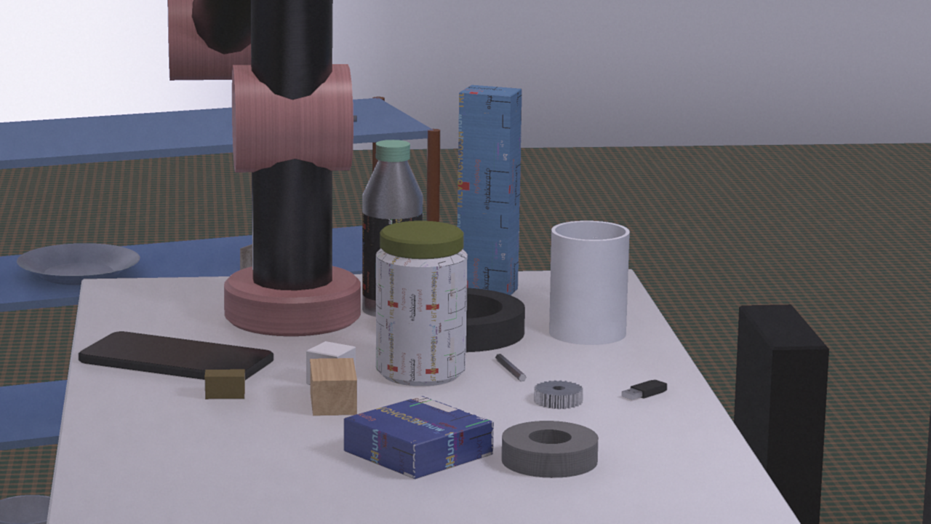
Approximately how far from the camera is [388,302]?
75.85 inches

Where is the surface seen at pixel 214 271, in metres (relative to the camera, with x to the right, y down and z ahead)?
(-0.340, 0.012, 3.252)

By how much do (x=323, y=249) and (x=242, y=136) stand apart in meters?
0.13

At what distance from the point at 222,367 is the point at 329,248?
18.5 centimetres

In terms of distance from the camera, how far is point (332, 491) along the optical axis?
5.612ft

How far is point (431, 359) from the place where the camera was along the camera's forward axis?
1.93m

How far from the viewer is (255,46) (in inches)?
79.81

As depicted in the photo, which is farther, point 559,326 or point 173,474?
point 559,326

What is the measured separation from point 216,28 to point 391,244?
391mm

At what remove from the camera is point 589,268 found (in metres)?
2.04

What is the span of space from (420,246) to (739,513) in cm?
37.2

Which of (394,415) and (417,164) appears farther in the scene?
(417,164)

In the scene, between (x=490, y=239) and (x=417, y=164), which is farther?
(x=417, y=164)

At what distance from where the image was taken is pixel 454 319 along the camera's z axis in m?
1.93

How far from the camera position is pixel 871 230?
18.985 ft

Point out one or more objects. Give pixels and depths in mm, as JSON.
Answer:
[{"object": "box", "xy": [418, 437], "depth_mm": 1744}]

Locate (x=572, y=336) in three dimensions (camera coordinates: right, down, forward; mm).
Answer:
(91, 64, 2055)

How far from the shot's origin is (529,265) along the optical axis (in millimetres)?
5444
